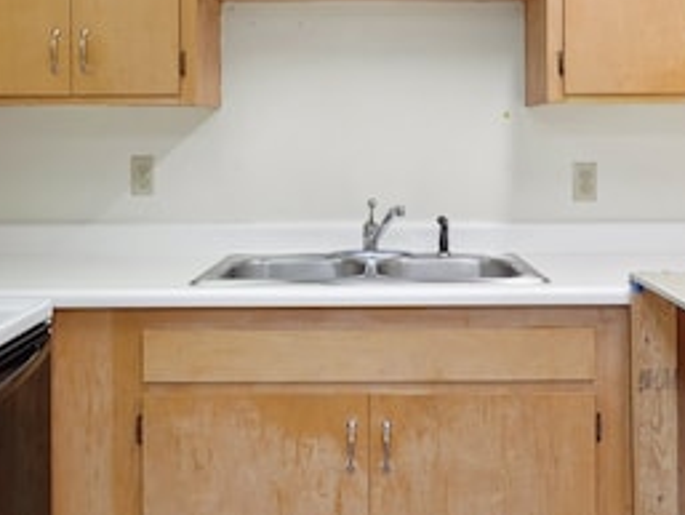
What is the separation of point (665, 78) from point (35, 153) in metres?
1.81

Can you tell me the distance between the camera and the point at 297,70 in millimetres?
2117

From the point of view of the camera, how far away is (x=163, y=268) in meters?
1.99

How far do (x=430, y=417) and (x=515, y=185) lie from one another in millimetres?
795

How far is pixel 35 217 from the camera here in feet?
7.29

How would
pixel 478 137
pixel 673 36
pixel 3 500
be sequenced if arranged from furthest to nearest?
pixel 478 137, pixel 673 36, pixel 3 500

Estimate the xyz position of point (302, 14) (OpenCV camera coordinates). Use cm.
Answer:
(-12, -73, 208)

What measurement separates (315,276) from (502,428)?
709 millimetres

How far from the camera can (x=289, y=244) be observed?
217 centimetres

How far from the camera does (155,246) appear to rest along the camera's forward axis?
2.19 m

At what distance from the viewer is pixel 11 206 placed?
7.29 ft

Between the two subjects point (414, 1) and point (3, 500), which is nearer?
point (3, 500)

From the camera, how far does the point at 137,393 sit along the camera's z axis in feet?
5.60

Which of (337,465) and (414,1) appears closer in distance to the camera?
(337,465)

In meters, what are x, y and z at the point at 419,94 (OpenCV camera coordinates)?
(0.23, -0.49, 2.11)

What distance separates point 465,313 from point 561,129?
0.79 meters

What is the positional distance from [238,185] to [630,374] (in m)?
1.19

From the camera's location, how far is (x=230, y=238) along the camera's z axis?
2178mm

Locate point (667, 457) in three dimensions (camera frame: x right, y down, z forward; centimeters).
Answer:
(72, 42, 164)

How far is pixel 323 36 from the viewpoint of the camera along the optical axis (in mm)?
2092

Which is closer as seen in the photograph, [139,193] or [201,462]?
[201,462]

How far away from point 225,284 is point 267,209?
523mm

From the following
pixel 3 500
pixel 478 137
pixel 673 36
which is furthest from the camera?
pixel 478 137
